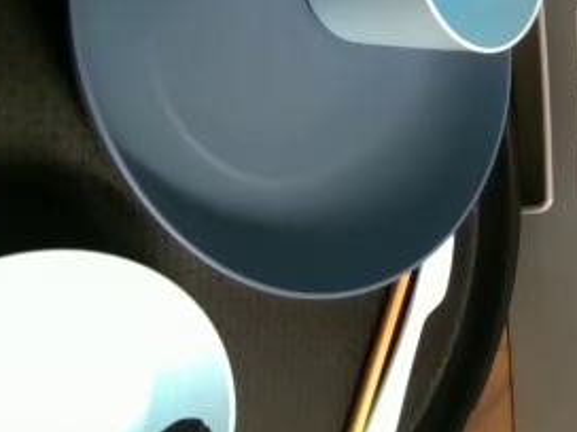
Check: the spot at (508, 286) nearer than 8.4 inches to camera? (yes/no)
No.
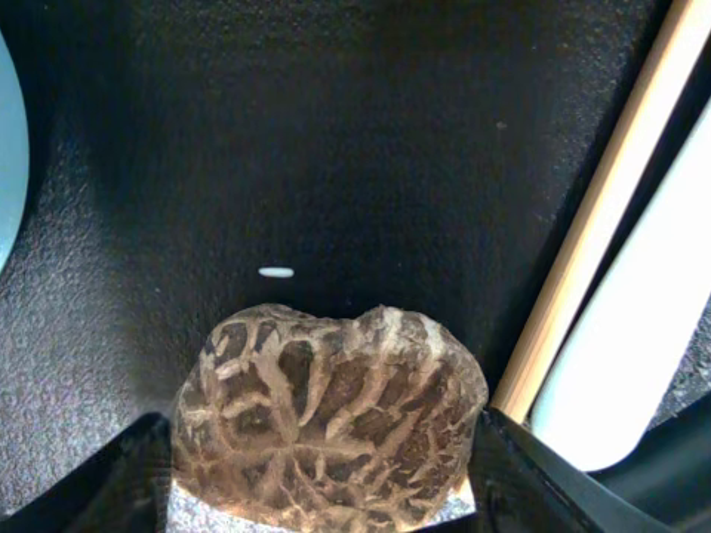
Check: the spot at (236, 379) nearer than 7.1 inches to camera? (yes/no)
Yes.
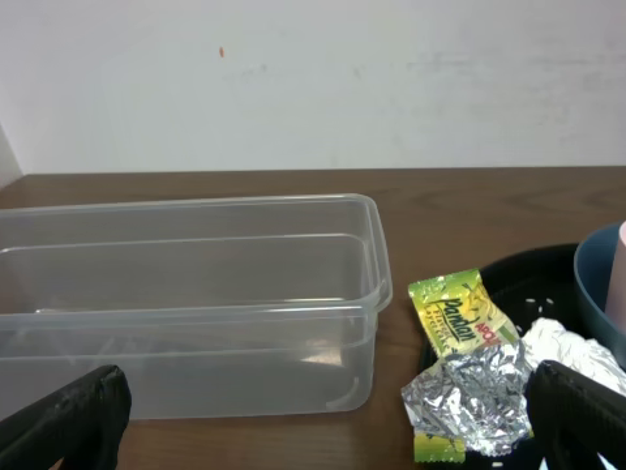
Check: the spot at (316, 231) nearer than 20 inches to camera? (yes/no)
Yes.
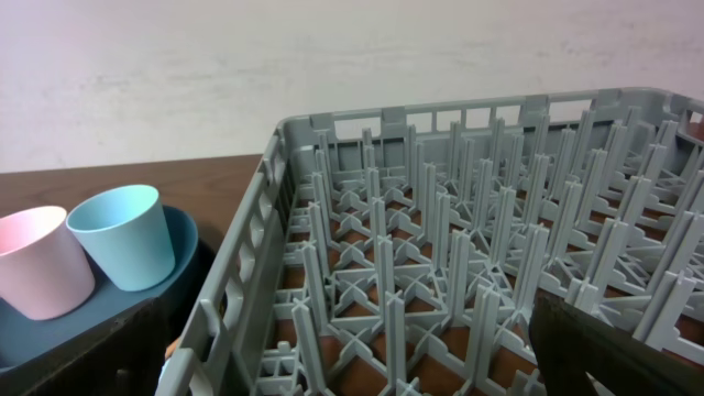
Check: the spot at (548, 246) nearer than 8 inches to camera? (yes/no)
No.
